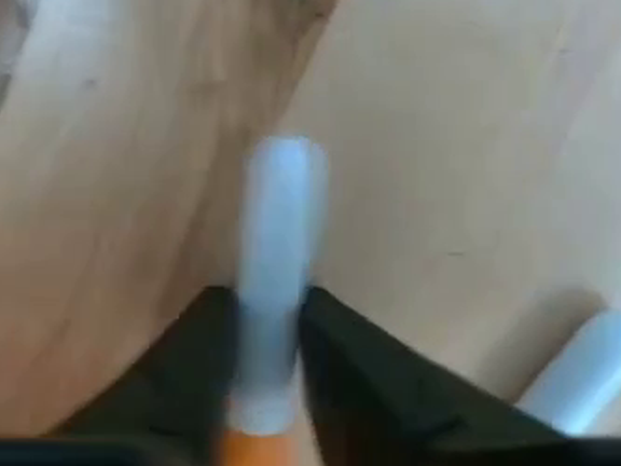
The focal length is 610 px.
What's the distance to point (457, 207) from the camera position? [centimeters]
10.5 cm
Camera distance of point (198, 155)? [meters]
0.096 m
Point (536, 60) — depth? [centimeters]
9.9 cm
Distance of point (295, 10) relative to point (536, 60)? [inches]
1.5 in
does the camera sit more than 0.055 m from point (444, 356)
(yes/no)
Yes
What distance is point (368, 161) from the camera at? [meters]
0.100 m
